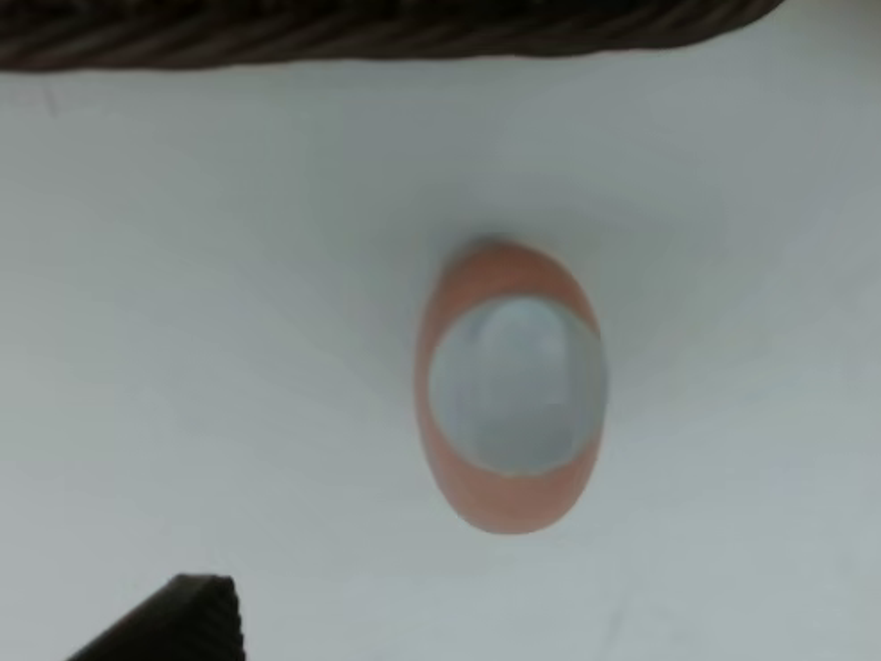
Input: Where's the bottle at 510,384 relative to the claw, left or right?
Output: Left.
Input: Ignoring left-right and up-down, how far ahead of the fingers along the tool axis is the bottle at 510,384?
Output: Around 1.8 in.
